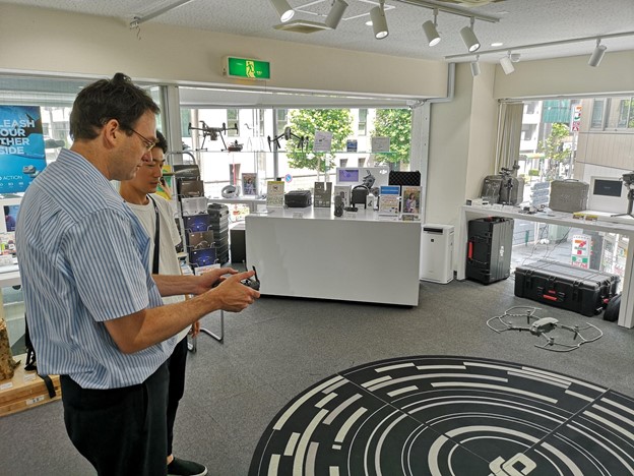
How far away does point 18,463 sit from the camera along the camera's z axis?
2574 millimetres

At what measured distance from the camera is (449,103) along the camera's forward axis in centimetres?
587

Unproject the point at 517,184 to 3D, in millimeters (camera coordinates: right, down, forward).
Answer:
(2386, -634, 5656)

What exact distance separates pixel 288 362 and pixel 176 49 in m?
2.79

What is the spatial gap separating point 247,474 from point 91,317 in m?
1.67

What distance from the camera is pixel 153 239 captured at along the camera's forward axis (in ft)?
7.32

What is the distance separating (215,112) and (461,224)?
12.4 ft

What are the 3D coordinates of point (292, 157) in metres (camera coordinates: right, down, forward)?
(-0.35, -1.13, 6.67)

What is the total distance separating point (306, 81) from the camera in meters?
4.86

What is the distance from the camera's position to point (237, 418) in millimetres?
2977

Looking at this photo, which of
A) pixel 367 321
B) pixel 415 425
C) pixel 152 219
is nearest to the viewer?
pixel 152 219

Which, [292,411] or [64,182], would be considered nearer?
[64,182]

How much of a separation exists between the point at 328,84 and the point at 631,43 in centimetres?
287

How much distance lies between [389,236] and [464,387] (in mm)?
1753

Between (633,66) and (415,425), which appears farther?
(633,66)

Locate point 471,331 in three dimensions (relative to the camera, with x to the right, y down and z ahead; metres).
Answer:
(1.40, 0.84, 4.29)

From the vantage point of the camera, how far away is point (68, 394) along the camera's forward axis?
1.34 metres

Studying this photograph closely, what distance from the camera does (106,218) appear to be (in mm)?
1119

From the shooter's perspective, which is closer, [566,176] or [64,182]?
[64,182]

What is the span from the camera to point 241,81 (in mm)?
4496

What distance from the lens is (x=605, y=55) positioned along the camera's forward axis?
195 inches

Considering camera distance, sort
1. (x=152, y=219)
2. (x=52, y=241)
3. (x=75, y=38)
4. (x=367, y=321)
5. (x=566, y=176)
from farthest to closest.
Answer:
(x=566, y=176) > (x=367, y=321) > (x=75, y=38) > (x=152, y=219) > (x=52, y=241)

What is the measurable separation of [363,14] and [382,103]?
2.83 meters
